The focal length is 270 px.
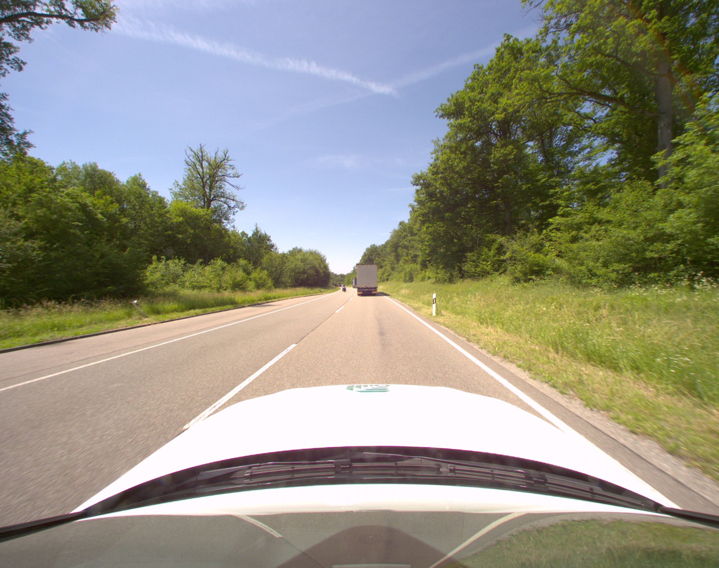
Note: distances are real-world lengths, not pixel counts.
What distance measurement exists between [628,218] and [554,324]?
19.9ft

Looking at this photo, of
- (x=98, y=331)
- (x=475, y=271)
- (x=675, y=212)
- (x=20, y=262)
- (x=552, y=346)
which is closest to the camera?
(x=552, y=346)

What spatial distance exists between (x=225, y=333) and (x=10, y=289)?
11366mm

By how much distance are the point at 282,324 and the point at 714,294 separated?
1255 cm

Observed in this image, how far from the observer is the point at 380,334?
8.02 meters

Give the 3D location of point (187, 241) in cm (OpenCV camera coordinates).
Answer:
(-2533, -575, 3849)

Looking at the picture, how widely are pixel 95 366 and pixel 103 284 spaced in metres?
17.2

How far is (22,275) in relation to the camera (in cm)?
1460

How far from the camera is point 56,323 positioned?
10.1 meters

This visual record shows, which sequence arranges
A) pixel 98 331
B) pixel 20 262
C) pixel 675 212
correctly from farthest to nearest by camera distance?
pixel 20 262 > pixel 98 331 > pixel 675 212

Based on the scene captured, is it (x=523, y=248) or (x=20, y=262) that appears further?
(x=523, y=248)

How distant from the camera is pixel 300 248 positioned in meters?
70.2

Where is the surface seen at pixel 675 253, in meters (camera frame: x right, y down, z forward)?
(9.87, -0.90, 8.55)

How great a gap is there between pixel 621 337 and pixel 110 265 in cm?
2567

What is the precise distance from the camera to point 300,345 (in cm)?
679

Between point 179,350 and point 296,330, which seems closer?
point 179,350

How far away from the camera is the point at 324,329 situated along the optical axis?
364 inches

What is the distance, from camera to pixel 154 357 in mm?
6053

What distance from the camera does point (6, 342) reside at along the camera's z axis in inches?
287

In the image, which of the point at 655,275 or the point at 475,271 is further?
the point at 475,271

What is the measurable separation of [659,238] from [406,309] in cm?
1058

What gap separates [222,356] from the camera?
5.88 metres

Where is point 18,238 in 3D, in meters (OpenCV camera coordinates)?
(-17.16, -2.14, 13.34)
